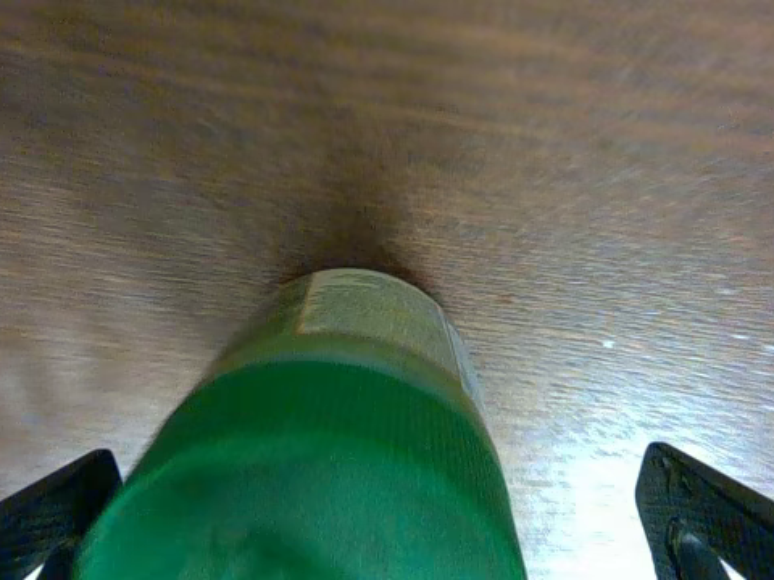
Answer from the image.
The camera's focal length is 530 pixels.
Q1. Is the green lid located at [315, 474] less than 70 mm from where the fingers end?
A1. Yes

